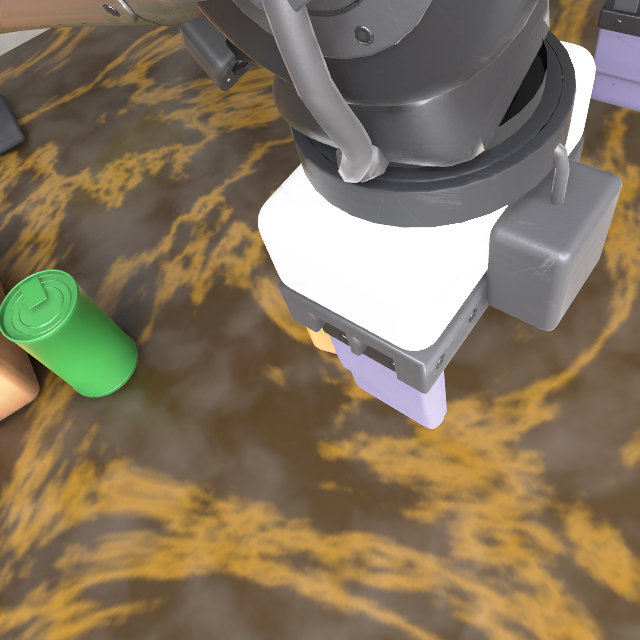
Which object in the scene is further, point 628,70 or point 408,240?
point 628,70

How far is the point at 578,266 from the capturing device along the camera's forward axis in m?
0.154

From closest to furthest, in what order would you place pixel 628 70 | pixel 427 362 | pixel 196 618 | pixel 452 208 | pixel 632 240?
pixel 452 208
pixel 427 362
pixel 628 70
pixel 196 618
pixel 632 240

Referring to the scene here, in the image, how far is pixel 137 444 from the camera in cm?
43.8

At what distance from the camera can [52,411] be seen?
46.8 cm

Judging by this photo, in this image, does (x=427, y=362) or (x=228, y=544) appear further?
(x=228, y=544)

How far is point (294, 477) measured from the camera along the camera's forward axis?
40.1cm

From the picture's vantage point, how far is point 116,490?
0.423 m

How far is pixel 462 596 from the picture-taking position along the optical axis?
345 mm

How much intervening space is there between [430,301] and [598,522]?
0.909 ft

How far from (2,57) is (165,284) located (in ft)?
1.540

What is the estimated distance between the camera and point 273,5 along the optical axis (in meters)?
0.087

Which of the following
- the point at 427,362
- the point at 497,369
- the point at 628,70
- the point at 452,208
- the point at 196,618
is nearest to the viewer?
the point at 452,208

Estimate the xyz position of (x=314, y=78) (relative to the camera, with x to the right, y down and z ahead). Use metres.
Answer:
(-0.001, -0.038, 0.095)

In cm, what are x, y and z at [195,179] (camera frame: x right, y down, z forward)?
(-11.7, -13.2, 57.0)

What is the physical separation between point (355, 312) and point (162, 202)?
1.460 feet

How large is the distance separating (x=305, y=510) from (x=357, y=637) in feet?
0.260

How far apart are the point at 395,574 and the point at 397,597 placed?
0.012 metres

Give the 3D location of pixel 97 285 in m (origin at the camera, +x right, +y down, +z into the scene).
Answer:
(-0.193, -0.030, 0.526)

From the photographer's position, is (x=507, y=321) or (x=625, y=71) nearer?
(x=625, y=71)

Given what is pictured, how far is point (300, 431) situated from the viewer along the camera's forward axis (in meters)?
0.417

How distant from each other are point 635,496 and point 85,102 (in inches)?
25.38

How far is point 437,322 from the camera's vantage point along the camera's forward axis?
0.152 meters
